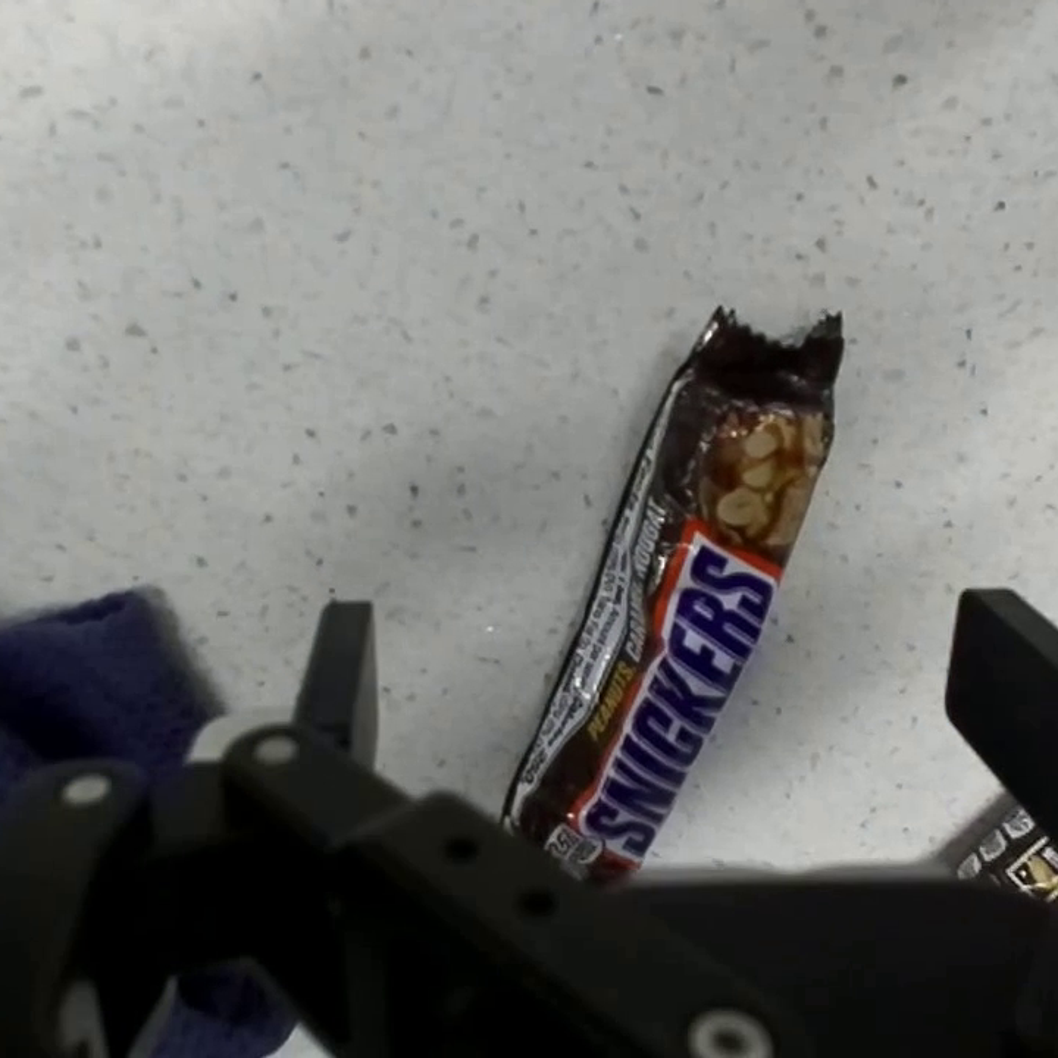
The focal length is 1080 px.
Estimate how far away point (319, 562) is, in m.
0.23
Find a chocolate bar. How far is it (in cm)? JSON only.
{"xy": [723, 479], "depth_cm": 19.2}
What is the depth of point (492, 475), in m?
0.22
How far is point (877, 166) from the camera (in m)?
0.19
